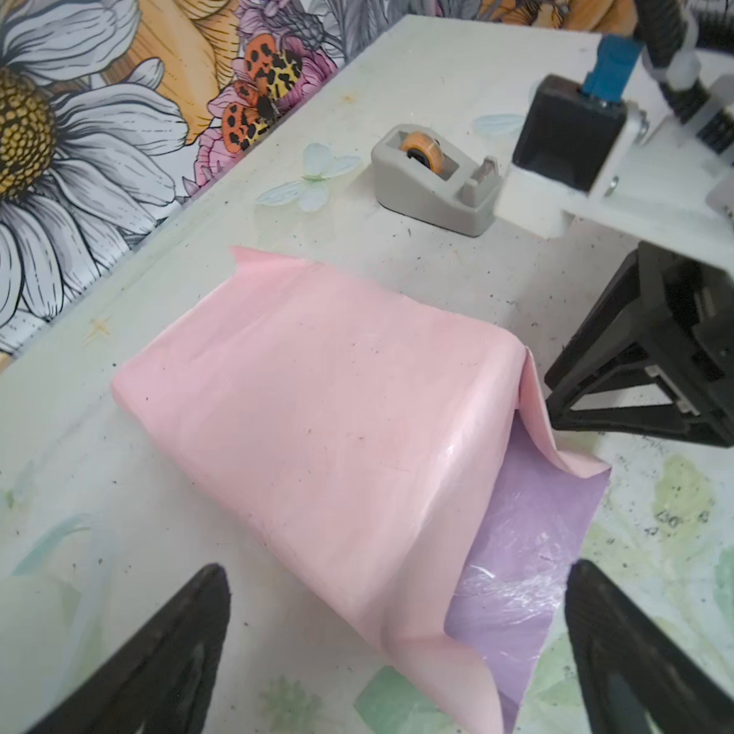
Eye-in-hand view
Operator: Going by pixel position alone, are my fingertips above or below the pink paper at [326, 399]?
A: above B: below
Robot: B: below
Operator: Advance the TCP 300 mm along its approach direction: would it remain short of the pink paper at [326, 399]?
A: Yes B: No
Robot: B: No
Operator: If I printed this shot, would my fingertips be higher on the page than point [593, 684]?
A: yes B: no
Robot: A: yes
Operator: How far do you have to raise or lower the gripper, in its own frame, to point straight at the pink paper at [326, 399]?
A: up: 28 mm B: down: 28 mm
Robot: B: down: 28 mm
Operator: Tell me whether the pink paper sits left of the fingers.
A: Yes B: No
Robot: A: Yes
